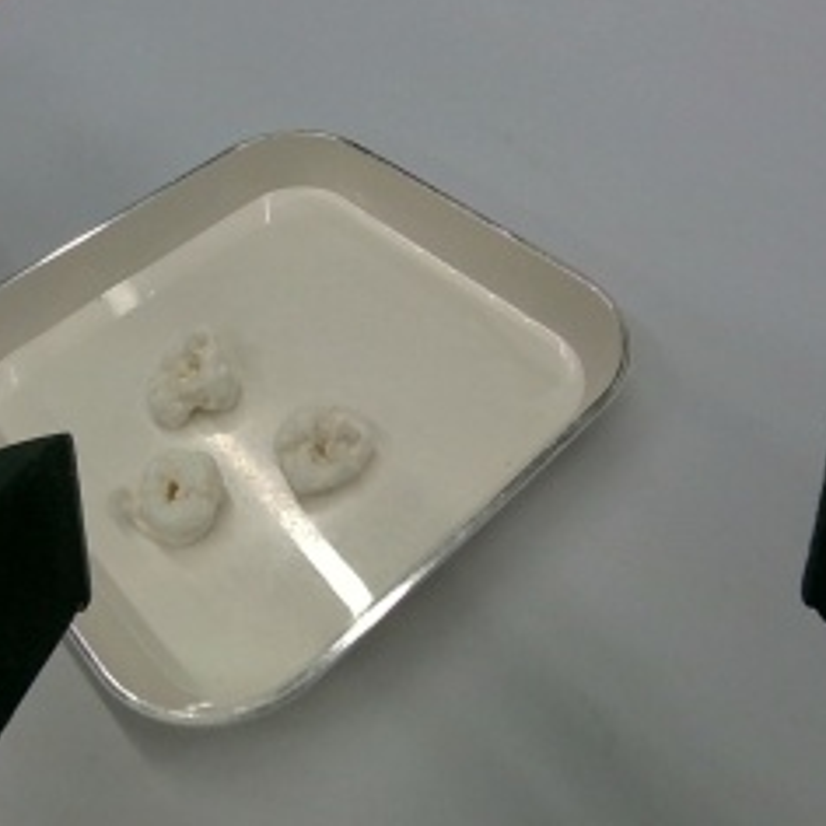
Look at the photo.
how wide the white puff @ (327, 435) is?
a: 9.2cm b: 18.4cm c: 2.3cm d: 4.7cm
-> c: 2.3cm
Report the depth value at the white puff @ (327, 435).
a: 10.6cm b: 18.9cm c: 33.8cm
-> b: 18.9cm
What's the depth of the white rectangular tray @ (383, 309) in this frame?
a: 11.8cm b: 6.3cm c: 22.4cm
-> c: 22.4cm
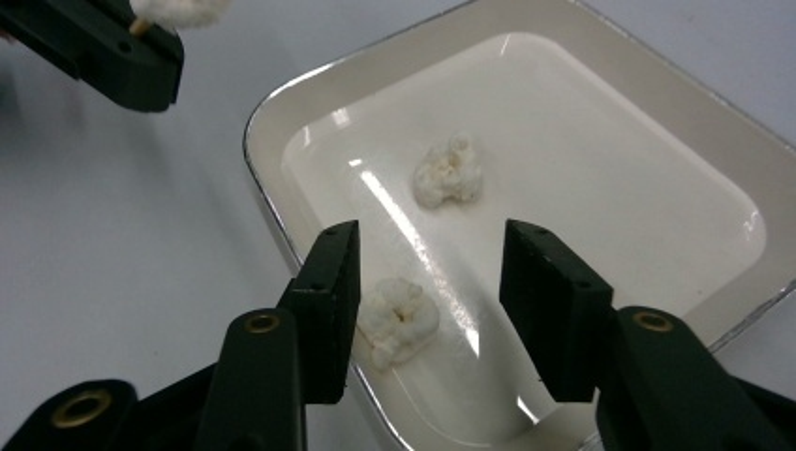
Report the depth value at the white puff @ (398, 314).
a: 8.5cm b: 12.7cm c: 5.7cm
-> b: 12.7cm
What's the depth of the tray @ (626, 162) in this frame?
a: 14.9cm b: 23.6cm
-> a: 14.9cm
